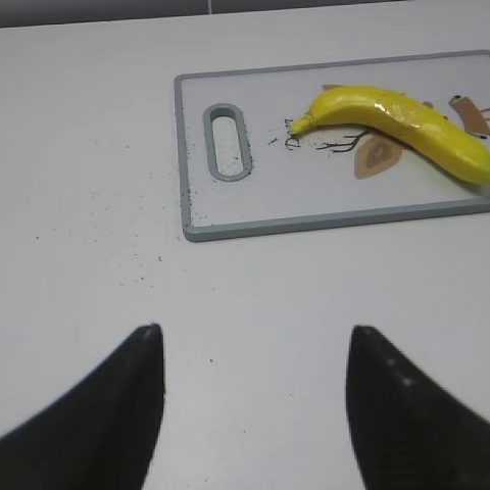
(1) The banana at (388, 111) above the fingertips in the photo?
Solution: yes
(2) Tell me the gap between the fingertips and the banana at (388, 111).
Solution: 0.386 meters
